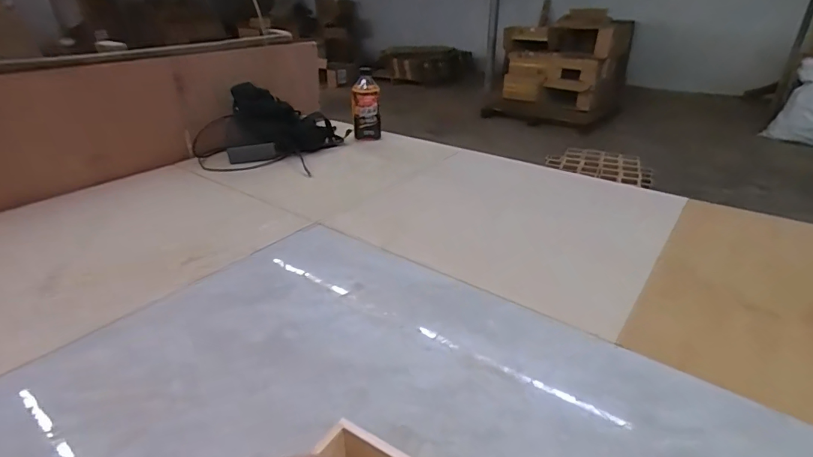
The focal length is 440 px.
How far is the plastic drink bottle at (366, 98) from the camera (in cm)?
139.2
